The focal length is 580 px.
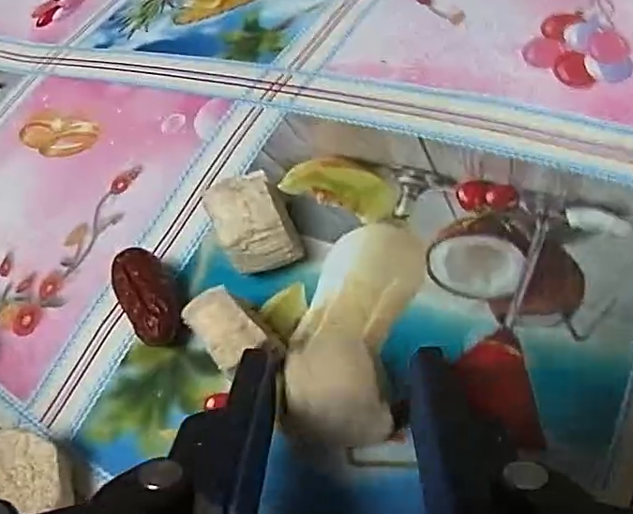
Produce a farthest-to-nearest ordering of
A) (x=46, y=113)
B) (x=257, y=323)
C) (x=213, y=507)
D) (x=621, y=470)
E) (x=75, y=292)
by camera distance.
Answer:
(x=46, y=113), (x=75, y=292), (x=257, y=323), (x=621, y=470), (x=213, y=507)

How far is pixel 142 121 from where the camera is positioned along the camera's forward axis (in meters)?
0.214

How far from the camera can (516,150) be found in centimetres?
16.3

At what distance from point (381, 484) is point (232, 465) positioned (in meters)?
0.048

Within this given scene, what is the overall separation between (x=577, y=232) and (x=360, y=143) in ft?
0.238

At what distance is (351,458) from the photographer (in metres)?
0.125

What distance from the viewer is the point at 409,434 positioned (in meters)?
0.125

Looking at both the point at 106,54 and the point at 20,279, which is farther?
the point at 106,54

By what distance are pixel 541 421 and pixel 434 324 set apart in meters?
0.036

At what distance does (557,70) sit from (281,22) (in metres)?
0.118

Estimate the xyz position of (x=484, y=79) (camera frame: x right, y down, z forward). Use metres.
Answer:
(0.057, -0.060, 0.184)

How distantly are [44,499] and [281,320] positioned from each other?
3.04 inches

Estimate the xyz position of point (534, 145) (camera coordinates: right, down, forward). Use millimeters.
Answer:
(65, -33, 162)

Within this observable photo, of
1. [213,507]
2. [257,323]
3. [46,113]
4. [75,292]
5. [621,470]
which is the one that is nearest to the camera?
[213,507]

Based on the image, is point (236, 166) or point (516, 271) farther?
point (236, 166)

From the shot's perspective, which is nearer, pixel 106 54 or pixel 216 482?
pixel 216 482

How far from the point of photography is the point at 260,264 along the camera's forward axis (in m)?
0.152

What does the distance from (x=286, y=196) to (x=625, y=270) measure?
99mm

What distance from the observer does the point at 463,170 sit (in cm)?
16.3

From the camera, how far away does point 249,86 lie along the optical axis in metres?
0.210

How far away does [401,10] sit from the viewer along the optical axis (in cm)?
21.8

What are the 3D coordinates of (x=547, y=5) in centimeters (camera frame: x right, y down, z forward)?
(9.2, -10.0, 20.1)

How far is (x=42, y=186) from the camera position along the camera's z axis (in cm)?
20.8
